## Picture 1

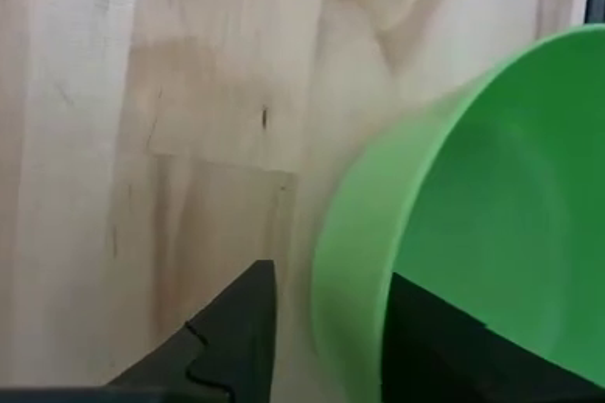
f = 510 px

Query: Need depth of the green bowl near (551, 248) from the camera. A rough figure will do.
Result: 15 cm.
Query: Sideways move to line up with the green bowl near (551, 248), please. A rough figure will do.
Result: Right: 7 cm.
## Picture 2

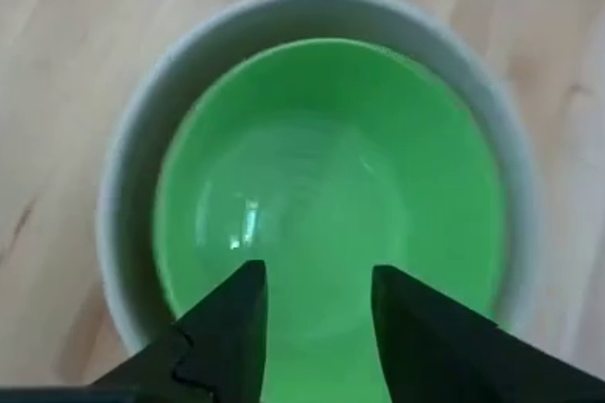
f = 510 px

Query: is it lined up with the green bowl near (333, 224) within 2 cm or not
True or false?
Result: False.
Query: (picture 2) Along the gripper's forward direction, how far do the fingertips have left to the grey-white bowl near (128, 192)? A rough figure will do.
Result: 4 cm.
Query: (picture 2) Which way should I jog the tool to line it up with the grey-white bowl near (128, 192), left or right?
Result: Left.
